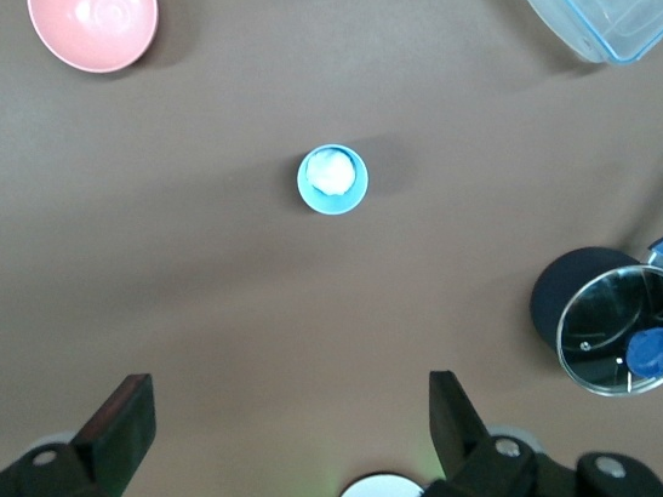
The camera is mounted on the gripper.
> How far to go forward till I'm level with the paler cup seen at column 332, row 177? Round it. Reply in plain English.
The forward distance from the fingertips along the approach axis to the paler cup seen at column 332, row 177 is 41 cm.
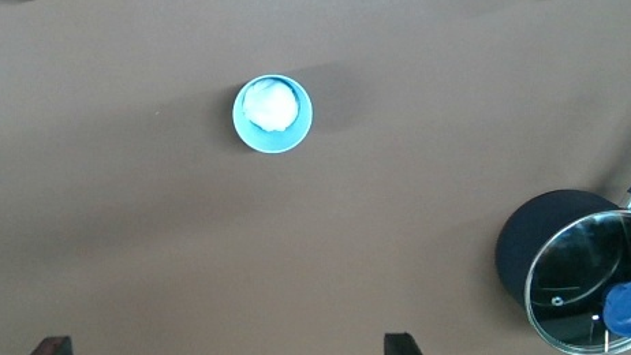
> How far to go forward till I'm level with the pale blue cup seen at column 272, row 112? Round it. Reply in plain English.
The forward distance from the fingertips along the approach axis to the pale blue cup seen at column 272, row 112 is 41 cm.
